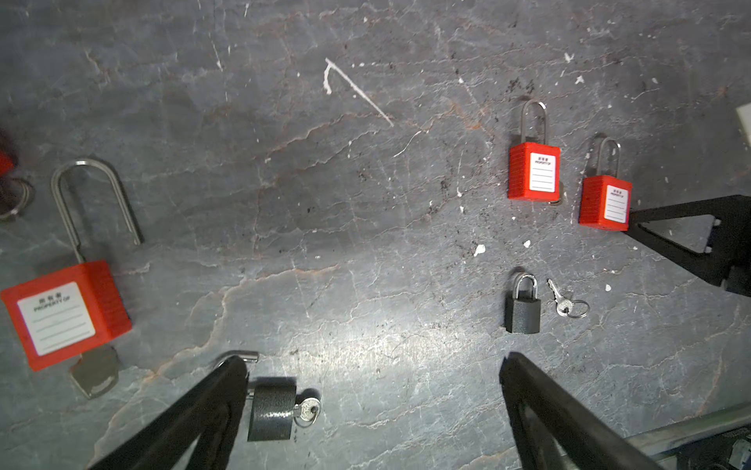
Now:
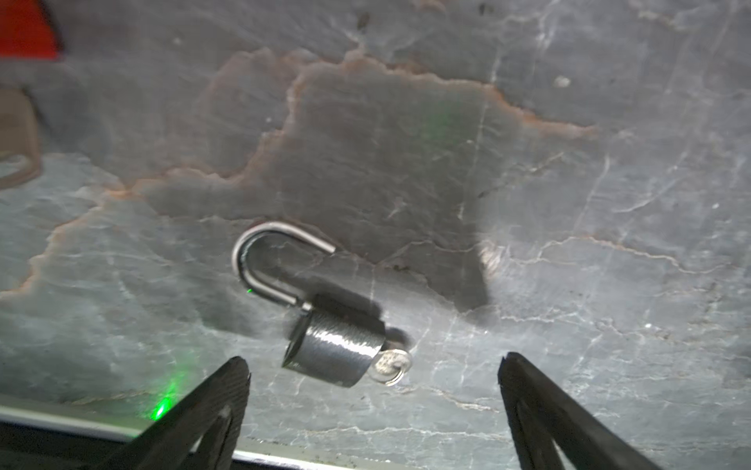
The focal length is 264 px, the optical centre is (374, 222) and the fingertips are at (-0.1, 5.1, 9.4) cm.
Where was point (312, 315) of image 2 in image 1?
[254, 400]
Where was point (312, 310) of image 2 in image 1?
[254, 397]
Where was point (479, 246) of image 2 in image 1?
[323, 325]
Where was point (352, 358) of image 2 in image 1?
[282, 419]
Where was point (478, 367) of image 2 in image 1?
[363, 392]
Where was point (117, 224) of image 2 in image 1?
[148, 396]
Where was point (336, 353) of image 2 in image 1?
[273, 419]
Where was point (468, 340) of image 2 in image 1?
[347, 377]
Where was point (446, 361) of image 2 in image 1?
[344, 397]
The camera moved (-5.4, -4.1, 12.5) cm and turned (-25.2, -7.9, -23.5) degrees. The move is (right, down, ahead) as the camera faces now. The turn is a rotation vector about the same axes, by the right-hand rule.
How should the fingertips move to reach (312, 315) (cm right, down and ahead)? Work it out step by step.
Match in image 1: (254, 400)
Lens distortion: small, but non-square pixels can throw off triangulation
Estimated depth ≈ 8.9 cm
Right of the camera ≈ -2.1 cm
Down from the camera ≈ 2.9 cm
Offset = (right, down, depth) - fingertips = (-2.1, 2.9, 8.9) - (-0.1, 5.1, 9.4) = (-2.0, -2.2, -0.5) cm
Would closing now pinch that exact spot? no
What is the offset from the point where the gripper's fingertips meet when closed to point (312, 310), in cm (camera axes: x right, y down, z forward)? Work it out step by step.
Match in image 1: (254, 397)
Lens distortion: small, but non-square pixels can throw off triangulation
Estimated depth ≈ 9.1 cm
Right of the camera ≈ -2.1 cm
Down from the camera ≈ 2.8 cm
Offset = (right, down, depth) - fingertips = (-2.1, 2.8, 9.1) - (-0.1, 5.1, 9.4) = (-2.0, -2.3, -0.3) cm
Would closing now pinch that exact spot? no
